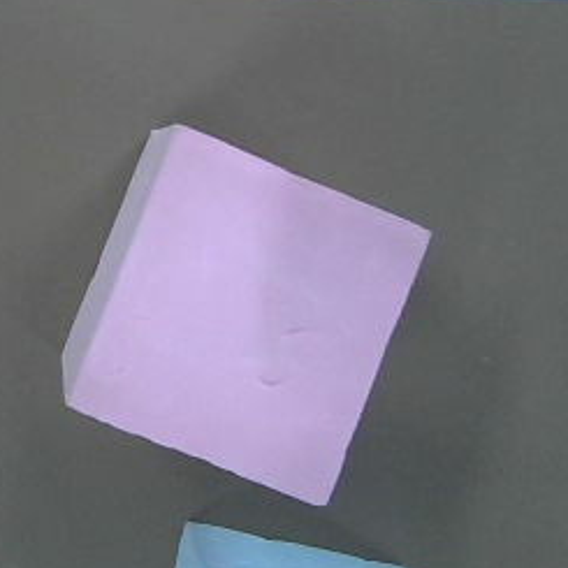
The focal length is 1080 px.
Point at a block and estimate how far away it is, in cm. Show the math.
Location: (249, 286)
Opposite edges: (186, 451), (294, 177)
Span in pixels = sqrt((294 - 186)^2 + (451 - 177)^2) = 295 px
Real span ≈ 6.1 cm
Distance from the camera = focal length * real span / span in pixels = 1080 * 6.1 / 295 = 22.3 cm
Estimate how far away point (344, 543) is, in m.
0.287
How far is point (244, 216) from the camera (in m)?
0.225
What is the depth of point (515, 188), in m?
0.292
